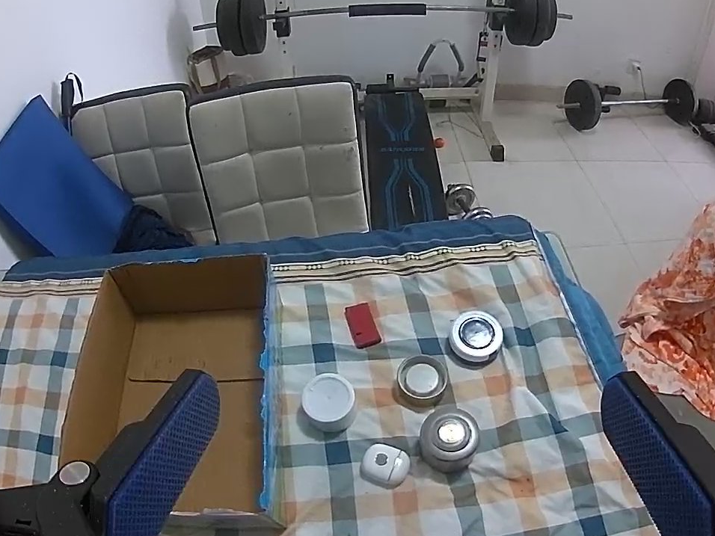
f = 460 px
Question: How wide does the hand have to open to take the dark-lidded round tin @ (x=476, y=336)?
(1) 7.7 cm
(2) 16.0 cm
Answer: 1

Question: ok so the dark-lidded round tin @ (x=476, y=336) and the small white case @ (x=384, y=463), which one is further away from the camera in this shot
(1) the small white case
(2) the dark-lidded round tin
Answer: 2

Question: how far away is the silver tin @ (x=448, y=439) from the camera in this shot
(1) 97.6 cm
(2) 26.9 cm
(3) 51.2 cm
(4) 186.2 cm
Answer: 3

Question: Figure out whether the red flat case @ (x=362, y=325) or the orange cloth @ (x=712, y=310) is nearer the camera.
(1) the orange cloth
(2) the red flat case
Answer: 2

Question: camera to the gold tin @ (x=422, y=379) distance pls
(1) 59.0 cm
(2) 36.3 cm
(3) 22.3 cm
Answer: 1

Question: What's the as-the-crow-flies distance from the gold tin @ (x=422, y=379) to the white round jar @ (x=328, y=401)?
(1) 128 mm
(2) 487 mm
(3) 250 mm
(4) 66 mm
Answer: 1

